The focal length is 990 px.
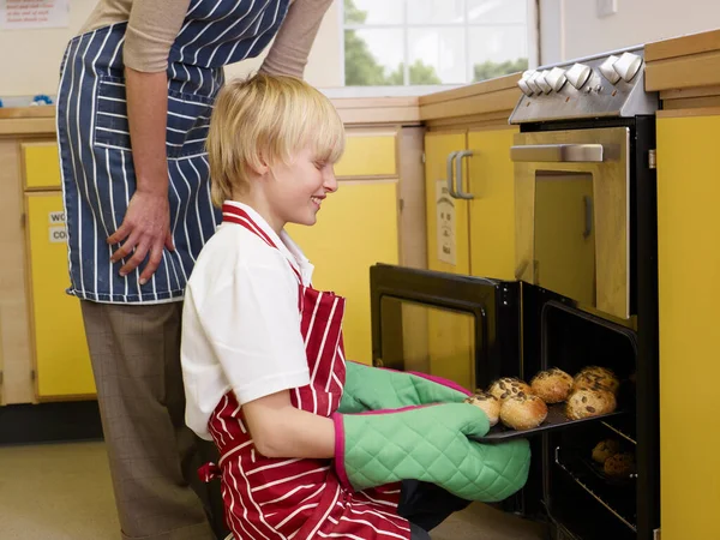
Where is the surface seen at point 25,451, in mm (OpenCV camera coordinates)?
(-911, 495, 2699)

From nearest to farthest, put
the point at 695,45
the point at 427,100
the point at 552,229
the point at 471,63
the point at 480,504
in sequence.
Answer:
1. the point at 695,45
2. the point at 552,229
3. the point at 480,504
4. the point at 427,100
5. the point at 471,63

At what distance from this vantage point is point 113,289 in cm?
165

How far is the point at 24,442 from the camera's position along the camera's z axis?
277 centimetres

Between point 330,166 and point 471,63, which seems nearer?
point 330,166

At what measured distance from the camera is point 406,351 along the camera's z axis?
6.72 ft

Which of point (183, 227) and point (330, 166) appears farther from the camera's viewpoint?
point (183, 227)

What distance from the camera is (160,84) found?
1535 millimetres

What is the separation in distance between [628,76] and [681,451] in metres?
0.51

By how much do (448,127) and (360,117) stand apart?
30 cm

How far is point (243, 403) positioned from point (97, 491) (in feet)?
4.29

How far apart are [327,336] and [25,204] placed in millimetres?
1571

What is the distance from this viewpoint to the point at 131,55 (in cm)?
151

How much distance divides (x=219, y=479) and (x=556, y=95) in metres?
0.97

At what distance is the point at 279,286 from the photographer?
4.00 ft

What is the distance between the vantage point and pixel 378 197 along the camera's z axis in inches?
106

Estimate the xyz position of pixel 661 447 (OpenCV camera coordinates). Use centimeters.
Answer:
(41, 24, 135)

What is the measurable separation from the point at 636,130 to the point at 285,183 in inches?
18.6

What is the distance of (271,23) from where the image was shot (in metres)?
1.67

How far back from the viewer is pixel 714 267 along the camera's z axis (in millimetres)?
1197

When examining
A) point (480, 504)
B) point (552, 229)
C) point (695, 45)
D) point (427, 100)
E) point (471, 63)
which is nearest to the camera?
point (695, 45)

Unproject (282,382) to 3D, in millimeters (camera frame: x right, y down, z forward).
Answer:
(-92, 134, 1184)
